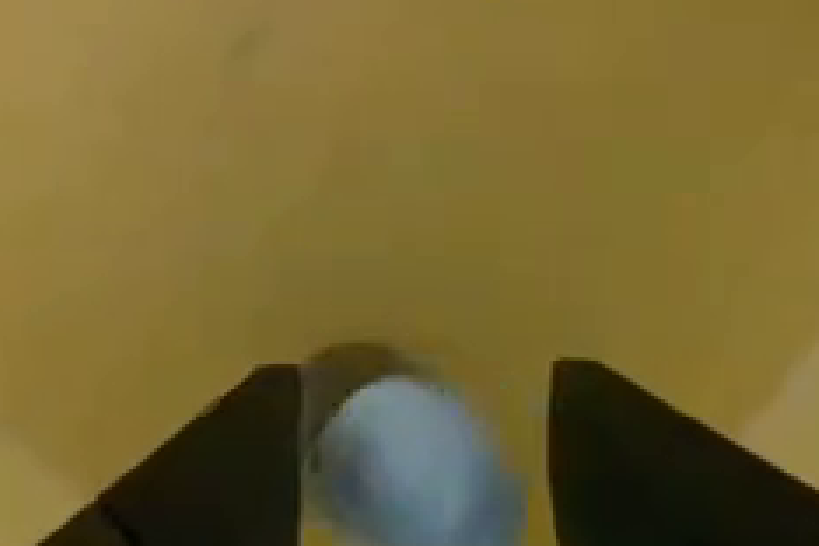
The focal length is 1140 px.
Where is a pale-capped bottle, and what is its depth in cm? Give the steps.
Pixel: (414, 474)
Endpoints: (339, 533), (465, 407)
Size in pixels = sqrt((465 - 339)^2 + (533 - 407)^2) = 178 px
True size ≈ 1.9 cm
Depth = focal length * true size / size in pixels = 1140 * 1.9 / 178 = 12.2 cm
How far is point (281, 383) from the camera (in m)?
0.105
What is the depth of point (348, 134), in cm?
13.7
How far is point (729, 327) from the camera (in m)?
0.136
